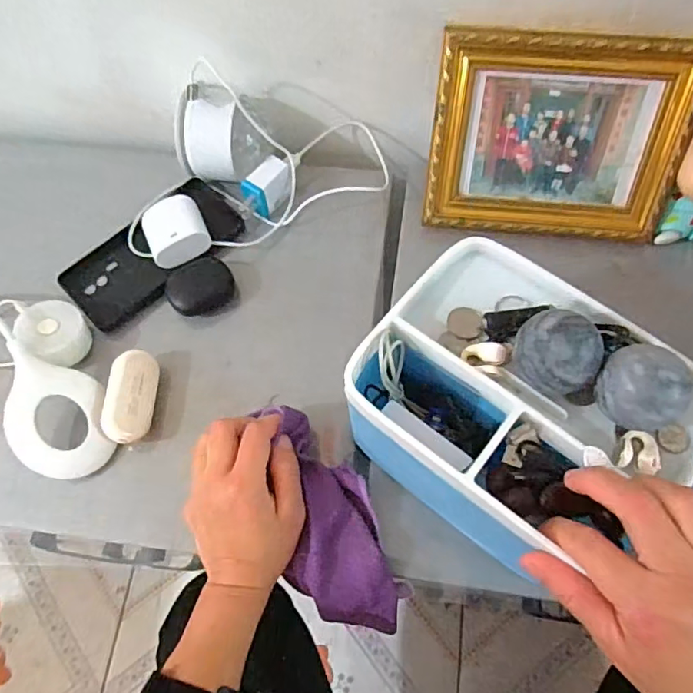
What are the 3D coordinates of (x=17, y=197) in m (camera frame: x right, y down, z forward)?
(-0.329, -0.146, 0.567)

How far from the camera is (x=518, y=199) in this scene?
1.649 ft

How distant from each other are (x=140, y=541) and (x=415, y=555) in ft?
0.72

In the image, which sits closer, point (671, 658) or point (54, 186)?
point (671, 658)

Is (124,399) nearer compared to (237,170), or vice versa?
(124,399)

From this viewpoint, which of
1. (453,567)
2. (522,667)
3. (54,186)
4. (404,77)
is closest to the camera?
(453,567)

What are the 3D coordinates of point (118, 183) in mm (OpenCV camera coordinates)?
(-236, -167, 587)

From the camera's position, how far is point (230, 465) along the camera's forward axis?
0.38 m

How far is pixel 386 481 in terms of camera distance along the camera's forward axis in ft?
1.42

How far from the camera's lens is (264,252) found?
0.53m

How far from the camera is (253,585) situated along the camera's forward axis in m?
0.37

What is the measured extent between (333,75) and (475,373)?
1.052 ft

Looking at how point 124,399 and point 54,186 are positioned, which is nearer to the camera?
point 124,399

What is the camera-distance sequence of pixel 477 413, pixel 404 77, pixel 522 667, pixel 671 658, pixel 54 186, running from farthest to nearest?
pixel 522 667
pixel 54 186
pixel 404 77
pixel 477 413
pixel 671 658

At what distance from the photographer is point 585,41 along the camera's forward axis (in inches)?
16.71

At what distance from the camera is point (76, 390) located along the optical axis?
44.3cm

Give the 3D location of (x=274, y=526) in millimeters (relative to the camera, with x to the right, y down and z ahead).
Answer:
(-50, 127, 376)

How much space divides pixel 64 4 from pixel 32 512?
425 millimetres

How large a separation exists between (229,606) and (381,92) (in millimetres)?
446

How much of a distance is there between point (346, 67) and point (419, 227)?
0.15 m

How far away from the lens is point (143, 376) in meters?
0.45

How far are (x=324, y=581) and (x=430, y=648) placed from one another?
0.47 meters

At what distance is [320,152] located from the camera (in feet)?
1.90
